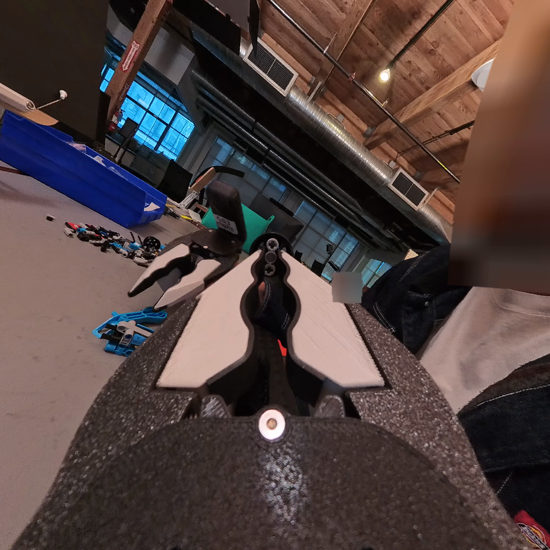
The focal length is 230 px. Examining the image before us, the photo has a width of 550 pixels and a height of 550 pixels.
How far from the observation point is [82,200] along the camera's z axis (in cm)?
52.2

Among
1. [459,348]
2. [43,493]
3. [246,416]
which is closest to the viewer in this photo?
[43,493]

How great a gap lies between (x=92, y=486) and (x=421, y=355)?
1.204 feet

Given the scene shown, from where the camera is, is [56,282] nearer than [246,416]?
No

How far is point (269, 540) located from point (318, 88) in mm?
4303

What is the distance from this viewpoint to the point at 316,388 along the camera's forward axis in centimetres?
6.9

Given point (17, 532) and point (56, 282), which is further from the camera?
point (56, 282)

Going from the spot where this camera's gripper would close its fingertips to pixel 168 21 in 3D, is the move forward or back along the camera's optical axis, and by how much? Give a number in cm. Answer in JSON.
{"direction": "forward", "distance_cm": 404.7}

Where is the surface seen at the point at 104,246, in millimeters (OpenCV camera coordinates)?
(-285, -48, 386)

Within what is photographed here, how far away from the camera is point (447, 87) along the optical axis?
7.970ft

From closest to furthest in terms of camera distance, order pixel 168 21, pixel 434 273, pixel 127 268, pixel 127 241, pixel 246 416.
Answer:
pixel 246 416 < pixel 434 273 < pixel 127 268 < pixel 127 241 < pixel 168 21

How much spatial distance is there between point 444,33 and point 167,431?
3.634 metres

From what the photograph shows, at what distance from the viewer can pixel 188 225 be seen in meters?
1.181

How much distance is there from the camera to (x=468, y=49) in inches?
88.26

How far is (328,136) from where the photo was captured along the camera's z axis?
3506 mm

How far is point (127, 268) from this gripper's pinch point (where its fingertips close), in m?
0.336

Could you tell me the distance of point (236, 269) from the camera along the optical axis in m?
0.113

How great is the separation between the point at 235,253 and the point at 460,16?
332.3 cm

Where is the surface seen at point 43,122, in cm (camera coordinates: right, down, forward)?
(-40.1, -26.5, 40.0)

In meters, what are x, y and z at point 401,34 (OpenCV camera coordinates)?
(1.341, -2.558, 2.452)

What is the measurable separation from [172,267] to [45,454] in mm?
216

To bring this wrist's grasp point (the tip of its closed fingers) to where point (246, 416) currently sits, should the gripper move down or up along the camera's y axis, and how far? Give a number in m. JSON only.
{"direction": "down", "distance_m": 0.150}

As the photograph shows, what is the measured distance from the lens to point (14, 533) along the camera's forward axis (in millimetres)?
102

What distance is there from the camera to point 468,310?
30.4 centimetres

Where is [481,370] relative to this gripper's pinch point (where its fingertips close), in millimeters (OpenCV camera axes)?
(232, 122, 107)

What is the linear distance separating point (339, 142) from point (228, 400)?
414.4 cm

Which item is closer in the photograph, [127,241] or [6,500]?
[6,500]
